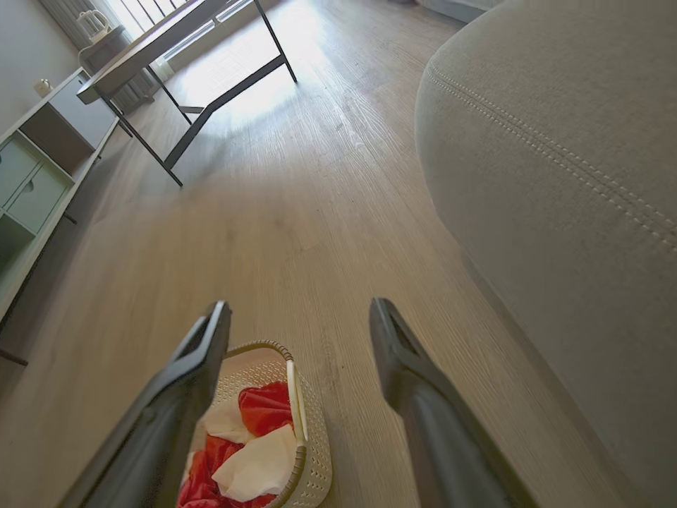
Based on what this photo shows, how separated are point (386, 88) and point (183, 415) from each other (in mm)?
1243

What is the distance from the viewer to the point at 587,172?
240mm

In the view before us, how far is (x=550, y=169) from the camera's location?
0.865ft

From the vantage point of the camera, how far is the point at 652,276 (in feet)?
0.661

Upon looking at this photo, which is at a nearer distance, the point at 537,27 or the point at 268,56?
the point at 537,27

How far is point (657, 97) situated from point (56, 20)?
152.34 inches

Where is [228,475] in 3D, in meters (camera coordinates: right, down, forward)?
(-0.150, 0.301, 0.458)

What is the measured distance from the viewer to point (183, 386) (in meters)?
0.076

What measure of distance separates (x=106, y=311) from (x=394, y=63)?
1.282 meters

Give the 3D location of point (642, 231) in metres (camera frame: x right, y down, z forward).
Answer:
(0.165, -0.012, 0.207)

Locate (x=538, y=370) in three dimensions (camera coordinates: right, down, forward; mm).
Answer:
(260, 152, 489)

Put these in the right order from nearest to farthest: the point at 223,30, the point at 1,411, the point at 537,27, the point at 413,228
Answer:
the point at 537,27, the point at 413,228, the point at 1,411, the point at 223,30

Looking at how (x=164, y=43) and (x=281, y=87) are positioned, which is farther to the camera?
(x=281, y=87)

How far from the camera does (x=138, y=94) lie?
112.44 inches

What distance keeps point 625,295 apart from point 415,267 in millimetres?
454

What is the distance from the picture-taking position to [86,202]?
1.835 m

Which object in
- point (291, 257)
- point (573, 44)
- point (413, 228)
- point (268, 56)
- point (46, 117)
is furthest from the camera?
point (268, 56)

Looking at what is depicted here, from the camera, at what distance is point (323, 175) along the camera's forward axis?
993mm

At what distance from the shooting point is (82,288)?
3.919 ft

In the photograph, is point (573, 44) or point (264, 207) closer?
point (573, 44)

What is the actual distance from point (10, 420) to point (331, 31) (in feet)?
6.858

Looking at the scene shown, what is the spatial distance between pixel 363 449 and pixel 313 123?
1.034m

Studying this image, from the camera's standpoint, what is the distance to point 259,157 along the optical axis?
4.061ft
